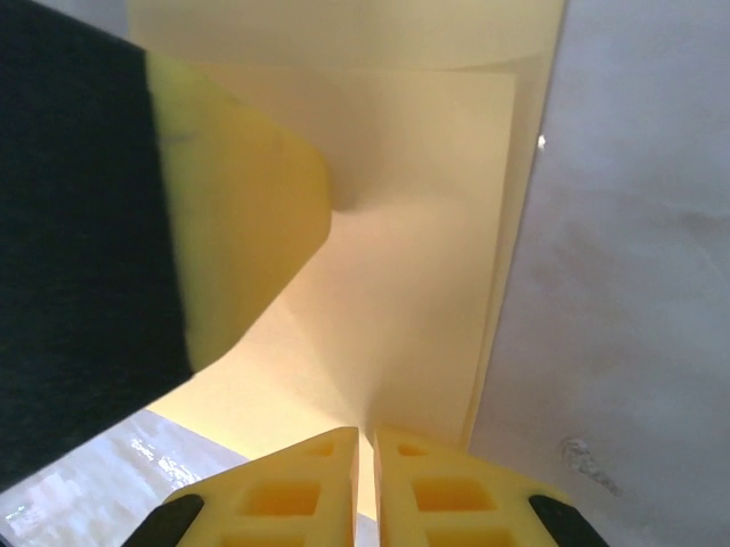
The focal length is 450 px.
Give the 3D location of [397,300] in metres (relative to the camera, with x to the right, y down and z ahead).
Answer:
(0.006, 0.004, 0.088)

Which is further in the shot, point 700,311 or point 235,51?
point 235,51

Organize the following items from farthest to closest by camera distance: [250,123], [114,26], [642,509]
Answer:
[114,26]
[642,509]
[250,123]

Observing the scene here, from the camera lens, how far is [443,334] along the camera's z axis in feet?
0.28

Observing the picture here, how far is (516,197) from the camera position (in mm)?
74

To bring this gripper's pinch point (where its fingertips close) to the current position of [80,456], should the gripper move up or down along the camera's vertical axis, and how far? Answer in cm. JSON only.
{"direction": "down", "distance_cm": 3.3}

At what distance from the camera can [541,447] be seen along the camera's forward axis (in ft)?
0.27

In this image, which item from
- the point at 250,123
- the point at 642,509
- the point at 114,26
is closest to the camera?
the point at 250,123

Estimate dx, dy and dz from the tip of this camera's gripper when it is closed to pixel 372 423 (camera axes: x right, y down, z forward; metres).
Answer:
(0.001, -0.003, 0.006)

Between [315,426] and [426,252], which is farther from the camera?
[315,426]

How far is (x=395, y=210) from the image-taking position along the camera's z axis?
84 millimetres

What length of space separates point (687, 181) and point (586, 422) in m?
0.04

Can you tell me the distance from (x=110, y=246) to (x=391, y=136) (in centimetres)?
5.3

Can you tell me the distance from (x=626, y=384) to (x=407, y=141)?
0.06 meters

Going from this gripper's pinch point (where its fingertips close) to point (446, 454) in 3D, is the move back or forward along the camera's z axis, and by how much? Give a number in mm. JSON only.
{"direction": "back", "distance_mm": 17}

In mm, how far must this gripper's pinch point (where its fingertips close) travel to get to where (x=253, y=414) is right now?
37

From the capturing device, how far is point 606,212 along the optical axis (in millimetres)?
68

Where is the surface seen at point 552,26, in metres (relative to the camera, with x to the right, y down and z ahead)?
(0.028, -0.037, 0.065)

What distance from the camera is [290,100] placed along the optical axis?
88 mm

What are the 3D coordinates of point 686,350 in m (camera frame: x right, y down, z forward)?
(0.049, 0.011, 0.068)

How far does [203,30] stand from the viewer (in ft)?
0.31

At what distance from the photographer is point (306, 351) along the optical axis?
0.10 meters

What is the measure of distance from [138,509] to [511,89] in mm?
178

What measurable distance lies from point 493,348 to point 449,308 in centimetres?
1.1

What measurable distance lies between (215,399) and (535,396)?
84 mm

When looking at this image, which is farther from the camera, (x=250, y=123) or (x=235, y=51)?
(x=235, y=51)

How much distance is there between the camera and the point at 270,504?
71 mm
